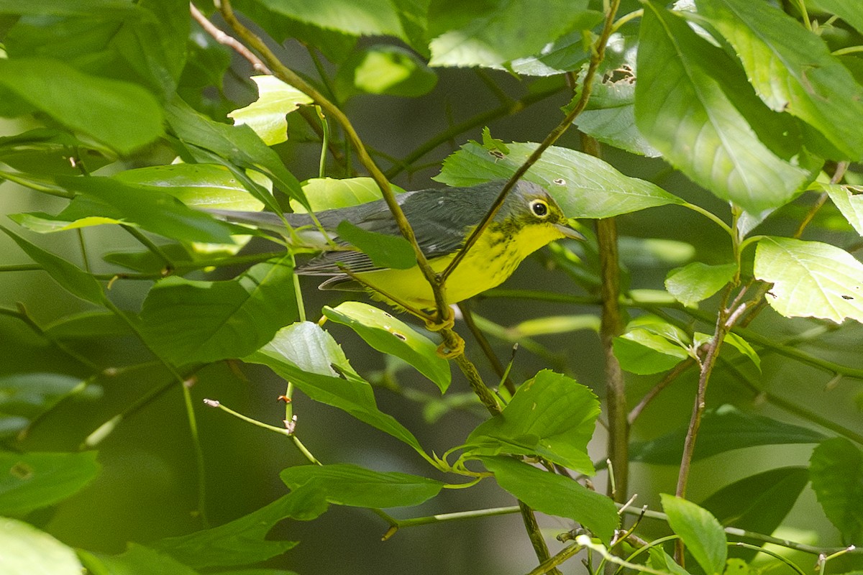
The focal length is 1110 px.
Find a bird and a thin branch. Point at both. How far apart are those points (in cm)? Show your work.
Bird: pixel (431, 237), depth ≈ 41.4 cm
Thin branch: pixel (467, 126), depth ≈ 45.8 cm
Offset across the image ≈ 5.0 cm
Depth offset = 45.8 − 41.4 = 4.4 cm
Straight-line distance = √(offset across the image² + depth offset²) = √(5.0² + 4.4²) = 6.7 cm
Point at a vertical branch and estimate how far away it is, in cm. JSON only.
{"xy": [610, 359], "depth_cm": 40.3}
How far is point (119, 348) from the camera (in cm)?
57.1
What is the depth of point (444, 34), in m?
0.22
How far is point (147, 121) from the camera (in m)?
0.21
